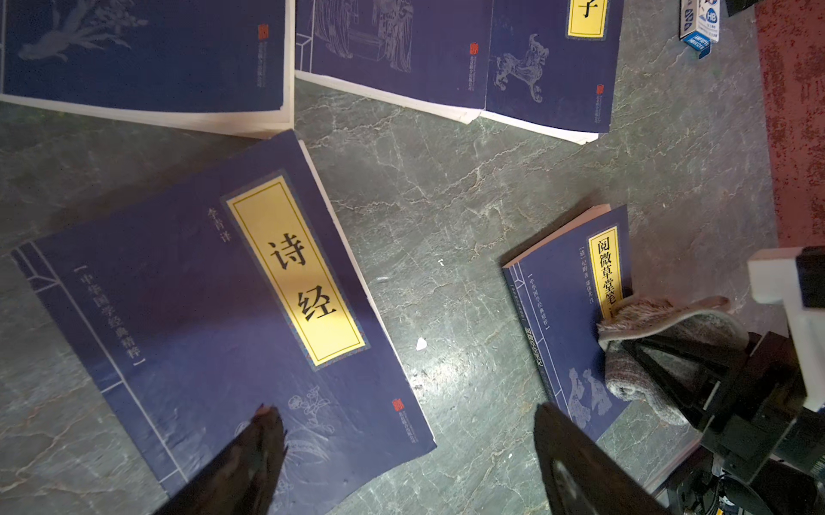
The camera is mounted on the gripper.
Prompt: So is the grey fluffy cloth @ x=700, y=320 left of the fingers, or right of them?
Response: right

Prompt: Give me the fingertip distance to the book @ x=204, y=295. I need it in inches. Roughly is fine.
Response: 4

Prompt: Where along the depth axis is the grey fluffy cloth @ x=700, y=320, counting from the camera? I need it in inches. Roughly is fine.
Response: 10

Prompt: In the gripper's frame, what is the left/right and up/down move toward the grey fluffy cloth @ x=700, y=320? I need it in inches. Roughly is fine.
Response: 10 right / 3 down

